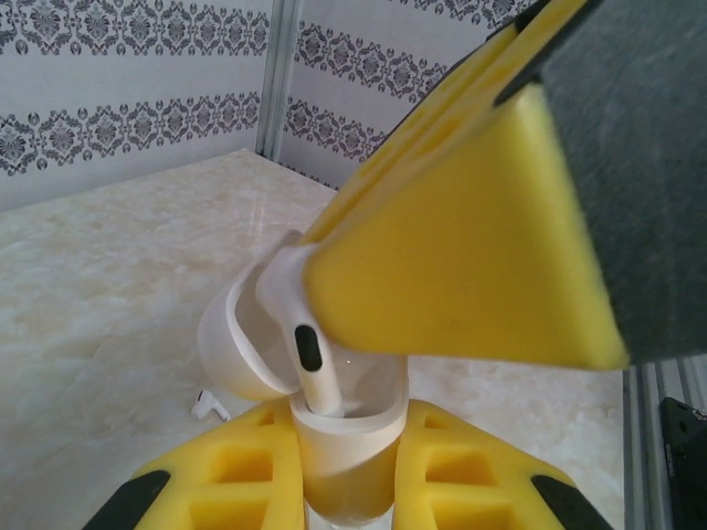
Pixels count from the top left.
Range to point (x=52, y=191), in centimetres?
56.0 centimetres.

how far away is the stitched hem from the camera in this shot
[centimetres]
No stitched hem visible.

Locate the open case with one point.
(x=347, y=454)

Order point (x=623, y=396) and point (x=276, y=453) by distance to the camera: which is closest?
Point (x=276, y=453).

